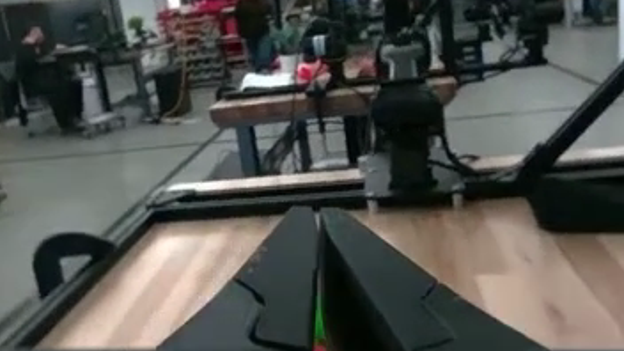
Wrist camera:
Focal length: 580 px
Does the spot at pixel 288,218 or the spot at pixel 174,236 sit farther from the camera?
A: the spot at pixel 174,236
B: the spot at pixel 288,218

A

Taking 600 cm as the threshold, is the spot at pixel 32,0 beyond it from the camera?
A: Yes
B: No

B

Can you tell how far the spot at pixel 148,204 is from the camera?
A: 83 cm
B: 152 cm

A

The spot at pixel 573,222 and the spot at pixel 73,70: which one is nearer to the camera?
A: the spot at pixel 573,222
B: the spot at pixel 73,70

A

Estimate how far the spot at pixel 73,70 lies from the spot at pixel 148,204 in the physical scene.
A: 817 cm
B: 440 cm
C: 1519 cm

B

